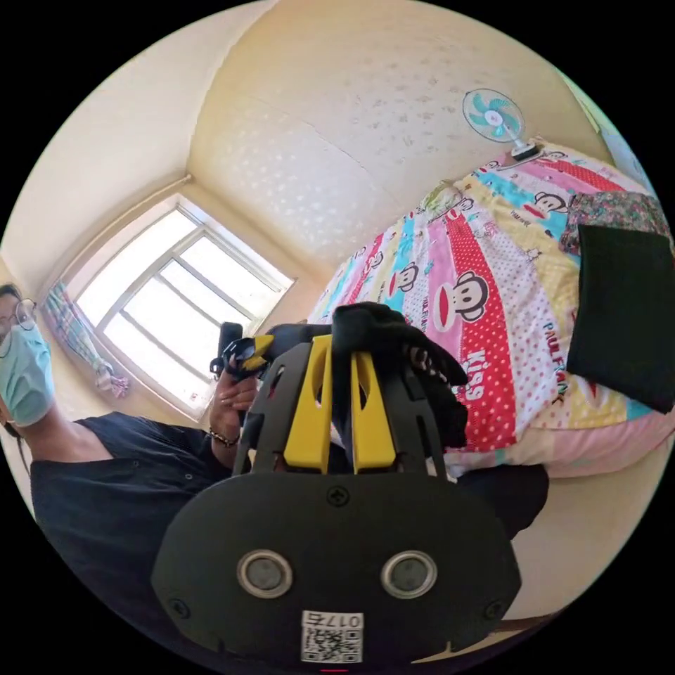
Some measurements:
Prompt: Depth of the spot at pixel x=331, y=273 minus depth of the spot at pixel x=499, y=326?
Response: 1.815 metres

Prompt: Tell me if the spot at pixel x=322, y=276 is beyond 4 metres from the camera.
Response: no

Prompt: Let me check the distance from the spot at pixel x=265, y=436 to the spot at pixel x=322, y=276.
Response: 2.297 metres

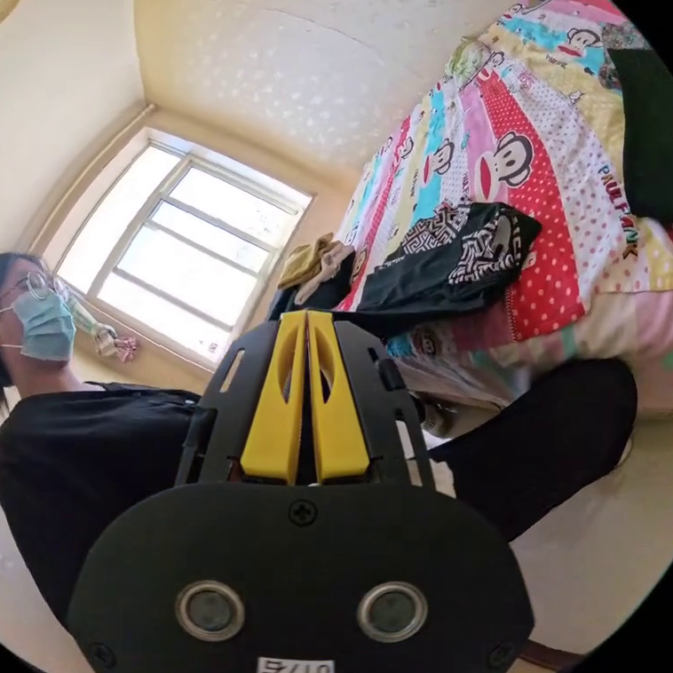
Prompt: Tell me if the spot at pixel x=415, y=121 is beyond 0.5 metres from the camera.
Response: yes

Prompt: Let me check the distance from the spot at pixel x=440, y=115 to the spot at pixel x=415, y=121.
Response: 0.347 metres

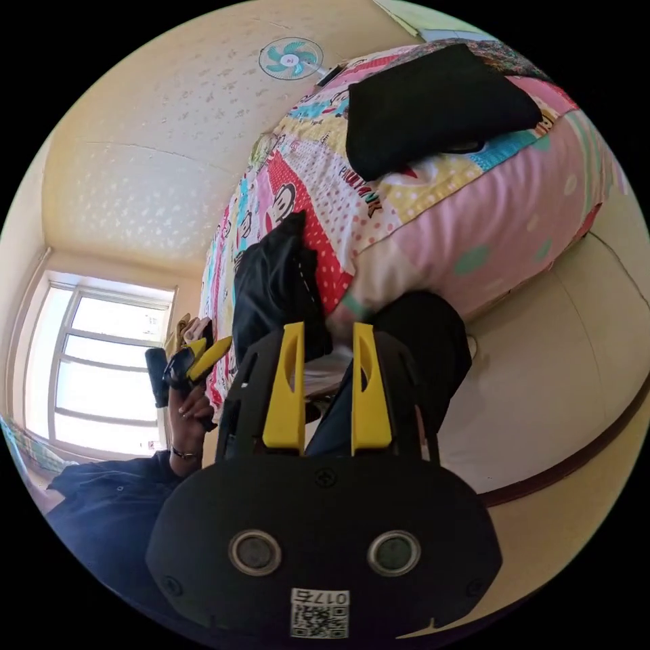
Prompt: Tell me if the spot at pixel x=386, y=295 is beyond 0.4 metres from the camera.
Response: no

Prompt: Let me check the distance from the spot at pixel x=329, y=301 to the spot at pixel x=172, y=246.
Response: 2.176 metres

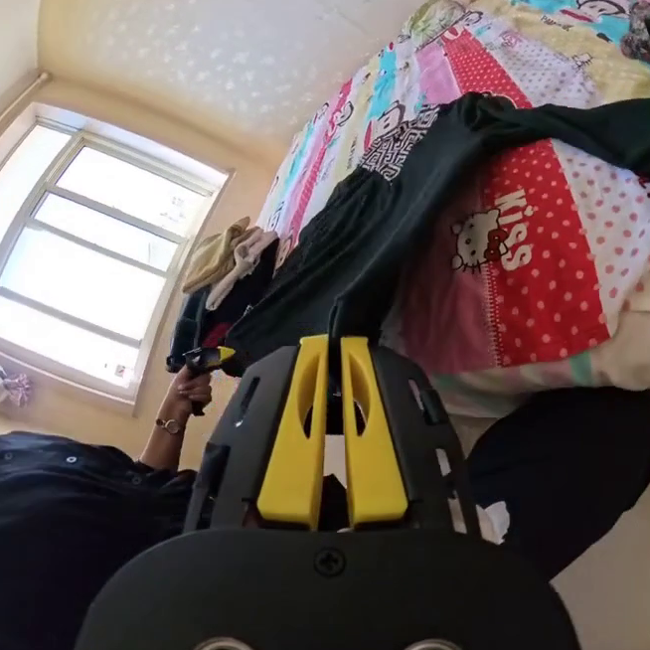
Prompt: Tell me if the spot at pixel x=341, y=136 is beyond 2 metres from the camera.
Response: no

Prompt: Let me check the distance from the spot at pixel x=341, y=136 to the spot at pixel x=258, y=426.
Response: 1.066 metres

